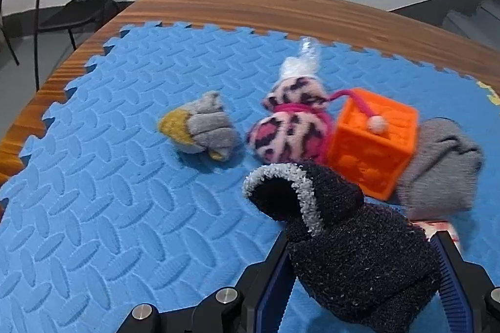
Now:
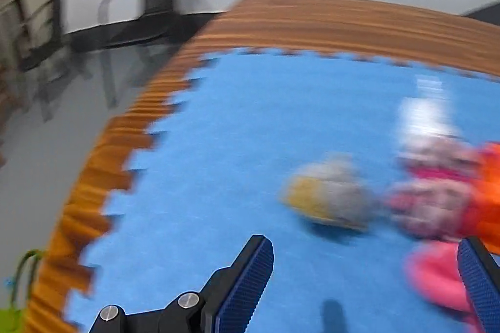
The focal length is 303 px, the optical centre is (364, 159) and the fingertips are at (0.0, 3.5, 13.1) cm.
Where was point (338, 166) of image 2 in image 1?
[206, 100]
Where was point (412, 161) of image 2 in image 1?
[267, 99]
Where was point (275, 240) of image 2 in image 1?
[152, 169]
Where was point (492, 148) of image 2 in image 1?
[350, 90]
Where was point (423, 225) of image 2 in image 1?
[270, 151]
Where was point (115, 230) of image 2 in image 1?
[23, 169]
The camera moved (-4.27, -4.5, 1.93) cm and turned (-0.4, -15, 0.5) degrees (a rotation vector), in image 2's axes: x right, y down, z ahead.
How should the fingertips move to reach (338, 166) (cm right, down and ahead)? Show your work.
In image 1: (206, 100)
Lens distortion: too large to triangulate
Depth by eye ≈ 18.9 cm
Right of the camera = (x - centre x) × depth / focal length = (338 - 364) × 18.9 / 303 = -1.6 cm
Down from the camera = (y - centre y) × depth / focal length = (166 - 159) × 18.9 / 303 = 0.4 cm
From the fingertips = (right, down, depth) - fingertips = (-1.6, 0.4, 18.9) - (0.0, 3.5, 13.1) = (-1.6, -3.1, 5.8) cm
Between the fingers? no
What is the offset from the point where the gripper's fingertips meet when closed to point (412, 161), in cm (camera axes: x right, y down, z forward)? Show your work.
In image 1: (267, 99)
Lens distortion: small
With the camera's turn undone = (267, 99) rotated by (0.4, 15, -0.5) degrees = (349, 100)
Disparity in x = 349 - 412 = -63 px
Pixels from centre = 349 - 364 = -15 px
Depth = (focal length × move right - pixels from centre × move ahead) / disparity = (303 × (-4.27) - (-15) × 1.93) / (-63) = (-1293.81 - (-28.95)) / (-63) = -1264.86 / (-63) = 20.1 cm
Right of the camera = (x - centre x) × depth / focal length = (412 - 364) × 20.1 / 303 = 3.2 cm
Down from the camera = (y - centre y) × depth / focal length = (161 - 159) × 20.1 / 303 = 0.1 cm
From the fingertips = (right, down, depth) - fingertips = (3.2, 0.1, 20.1) - (0.0, 3.5, 13.1) = (3.2, -3.4, 7.0) cm
Between the fingers? no
